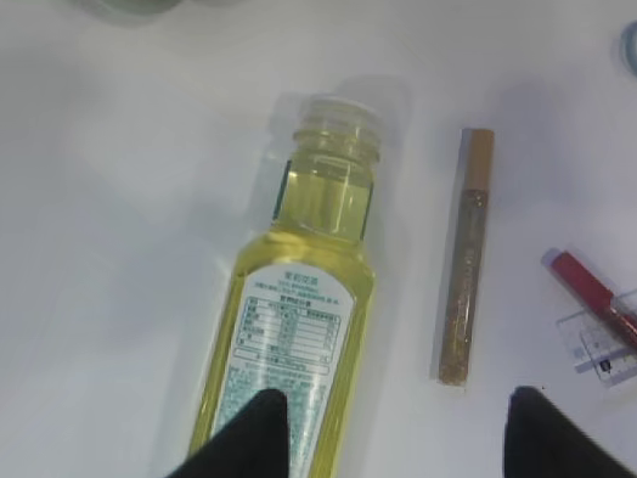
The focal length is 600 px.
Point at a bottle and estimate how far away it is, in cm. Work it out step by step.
Position in the image: (302, 285)
Endpoints: (221, 322), (359, 352)
Span in pixels = √((359 - 221)² + (352 - 322)²) = 141 px
Actual span ≈ 5.6 cm
Distance from the camera = focal length × actual span / span in pixels = 600 × 5.6 / 141 = 23.8 cm
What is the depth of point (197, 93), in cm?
29.8
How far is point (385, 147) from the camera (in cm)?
30.7
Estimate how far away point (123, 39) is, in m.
0.30
